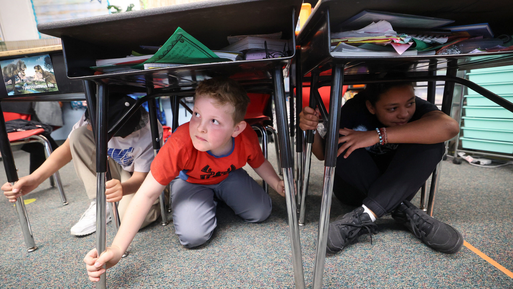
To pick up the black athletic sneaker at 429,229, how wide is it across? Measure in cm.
About 7.9 centimeters.

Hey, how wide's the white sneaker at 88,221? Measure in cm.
About 8.1 centimeters.

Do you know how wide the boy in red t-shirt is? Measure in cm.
About 39.8 centimeters.

